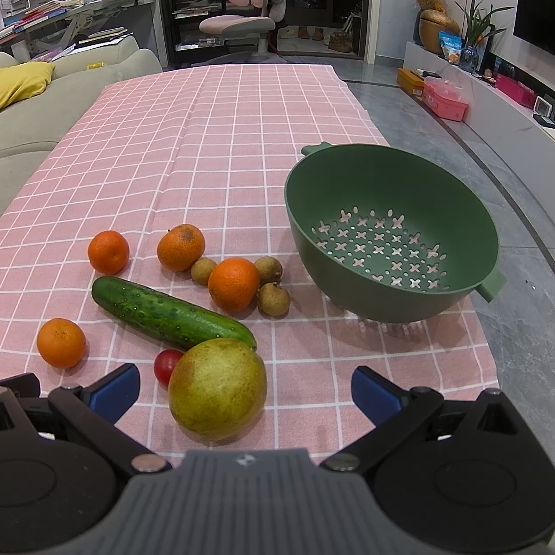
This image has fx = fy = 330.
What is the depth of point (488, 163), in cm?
120.1
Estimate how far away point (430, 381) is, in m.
0.24
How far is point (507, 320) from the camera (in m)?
0.71
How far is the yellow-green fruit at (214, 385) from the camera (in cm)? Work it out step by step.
True span ≈ 5.9 cm
Opposite edges: (183, 356), (251, 421)
Apparent span = √((251 − 183)² + (421 − 356)²) = 94 px
Distance from the camera = focal length × true span / apparent span = 330 × 5.9 / 94 = 20.7 cm
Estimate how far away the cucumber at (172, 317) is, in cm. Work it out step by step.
True span ≈ 3.6 cm
Opposite edges: (164, 341), (180, 299)
Apparent span = √((180 − 164)² + (341 − 299)²) = 45 px
Distance from the camera = focal length × true span / apparent span = 330 × 3.6 / 45 = 26.4 cm
